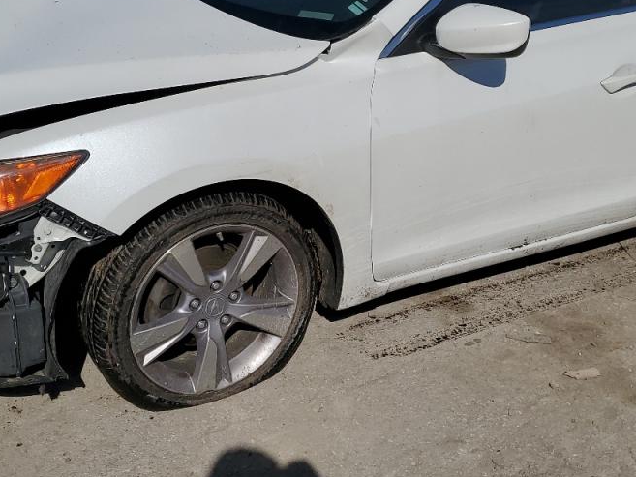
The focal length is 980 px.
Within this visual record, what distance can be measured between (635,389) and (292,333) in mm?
1206

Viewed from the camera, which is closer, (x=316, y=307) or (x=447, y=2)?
(x=447, y=2)

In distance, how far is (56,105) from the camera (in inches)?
109

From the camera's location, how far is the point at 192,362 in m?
3.23

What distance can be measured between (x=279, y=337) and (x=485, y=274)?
4.04 feet

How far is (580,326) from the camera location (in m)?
3.78

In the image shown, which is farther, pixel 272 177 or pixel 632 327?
pixel 632 327

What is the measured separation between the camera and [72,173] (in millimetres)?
2697

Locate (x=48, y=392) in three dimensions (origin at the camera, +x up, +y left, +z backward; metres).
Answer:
(-0.46, 0.81, -3.01)

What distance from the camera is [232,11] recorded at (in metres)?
3.37

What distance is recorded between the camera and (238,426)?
3.18 m

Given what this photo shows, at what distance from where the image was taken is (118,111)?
9.18 ft

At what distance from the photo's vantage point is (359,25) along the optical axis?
124 inches

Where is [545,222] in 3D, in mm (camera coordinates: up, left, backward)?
(62, -849, -3635)

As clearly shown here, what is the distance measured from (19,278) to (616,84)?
2.16m

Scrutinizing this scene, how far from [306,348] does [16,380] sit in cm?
112

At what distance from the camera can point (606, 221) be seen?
3823 millimetres

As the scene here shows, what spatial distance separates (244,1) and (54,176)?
1113mm

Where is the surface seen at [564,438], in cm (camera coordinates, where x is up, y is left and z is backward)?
(-64, -79, -315)

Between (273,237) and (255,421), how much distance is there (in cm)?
60

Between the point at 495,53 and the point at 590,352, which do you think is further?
the point at 590,352
